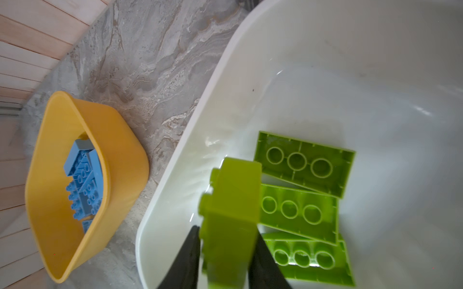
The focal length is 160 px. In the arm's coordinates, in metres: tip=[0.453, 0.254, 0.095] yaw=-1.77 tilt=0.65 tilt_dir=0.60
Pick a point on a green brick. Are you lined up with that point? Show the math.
Green brick: pixel (314, 166)
Going straight down, the gripper lands at: (254, 194)
Error right in the picture ≈ 0.051 m
Error up in the picture ≈ 0.033 m
Picture right, in the arm's axes = (cos(yaw), sin(yaw)) = (cos(-1.77), sin(-1.77)) = (-0.198, -0.980)
Picture up, in the arm's axes = (-sin(yaw), cos(yaw)) = (0.980, -0.198)
Move = error right · picture right + error up · picture up = 0.051 · (-0.198, -0.980) + 0.033 · (0.980, -0.198) = (0.022, -0.057) m
New position = tip + move = (0.453, 0.254) + (0.022, -0.057) = (0.475, 0.197) m
Distance to move = √(0.022² + (-0.057)²) = 0.061 m
Lined up (within 0.02 m)? 0.061 ≥ 0.02, so no
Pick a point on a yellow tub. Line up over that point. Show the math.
Yellow tub: pixel (65, 123)
Going straight down, the gripper lands at: (254, 194)
Error right in the picture ≈ -0.271 m
Error up in the picture ≈ 0.073 m
Picture right, in the arm's axes = (cos(yaw), sin(yaw)) = (cos(-1.77), sin(-1.77)) = (-0.198, -0.980)
Picture up, in the arm's axes = (-sin(yaw), cos(yaw)) = (0.980, -0.198)
Move = error right · picture right + error up · picture up = -0.271 · (-0.198, -0.980) + 0.073 · (0.980, -0.198) = (0.125, 0.251) m
New position = tip + move = (0.453, 0.254) + (0.125, 0.251) = (0.578, 0.505) m
Distance to move = √(0.125² + 0.251²) = 0.280 m
Lined up to begin with (within 0.02 m)? 0.280 ≥ 0.02, so no
